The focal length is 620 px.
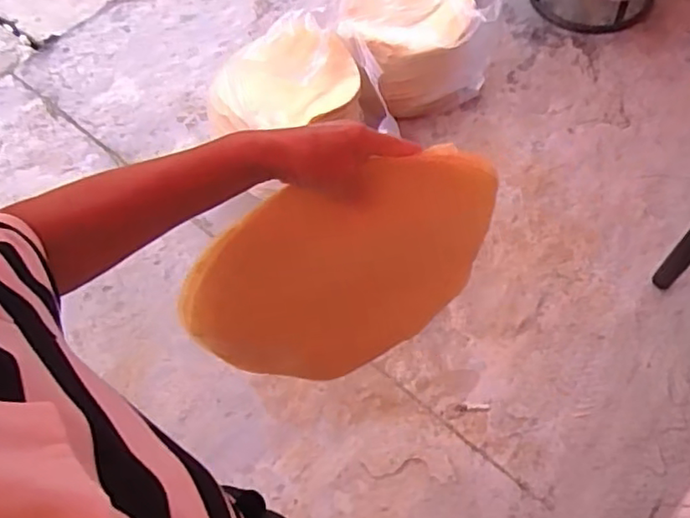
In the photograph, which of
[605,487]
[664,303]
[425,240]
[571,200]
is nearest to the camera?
[425,240]

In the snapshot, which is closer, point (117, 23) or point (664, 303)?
point (664, 303)

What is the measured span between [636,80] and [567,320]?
2.532 ft

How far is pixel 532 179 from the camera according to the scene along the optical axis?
1612 millimetres

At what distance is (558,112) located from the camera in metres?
1.698

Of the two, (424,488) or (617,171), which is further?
(617,171)

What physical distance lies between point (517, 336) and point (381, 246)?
90.1cm

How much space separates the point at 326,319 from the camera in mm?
651

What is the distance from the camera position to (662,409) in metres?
1.307

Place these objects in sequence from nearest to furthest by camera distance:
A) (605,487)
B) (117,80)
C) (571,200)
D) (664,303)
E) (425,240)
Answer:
1. (425,240)
2. (605,487)
3. (664,303)
4. (571,200)
5. (117,80)

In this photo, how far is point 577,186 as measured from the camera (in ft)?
5.201

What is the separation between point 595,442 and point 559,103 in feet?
3.071

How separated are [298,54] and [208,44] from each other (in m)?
0.512

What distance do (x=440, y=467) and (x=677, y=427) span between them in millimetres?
499

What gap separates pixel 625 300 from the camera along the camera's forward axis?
1.432 metres

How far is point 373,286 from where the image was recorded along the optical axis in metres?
0.643

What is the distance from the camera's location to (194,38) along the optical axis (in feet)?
6.461

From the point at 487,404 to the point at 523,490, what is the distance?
0.605ft

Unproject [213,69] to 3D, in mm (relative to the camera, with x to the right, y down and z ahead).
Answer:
(-399, -571, 1877)

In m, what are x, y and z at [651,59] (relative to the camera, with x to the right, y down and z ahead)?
(0.873, -0.570, 1.770)

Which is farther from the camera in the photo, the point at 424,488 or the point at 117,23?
the point at 117,23

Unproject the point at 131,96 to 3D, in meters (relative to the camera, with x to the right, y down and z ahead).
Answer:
(-0.645, -0.490, 1.877)

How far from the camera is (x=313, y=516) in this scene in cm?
124.4
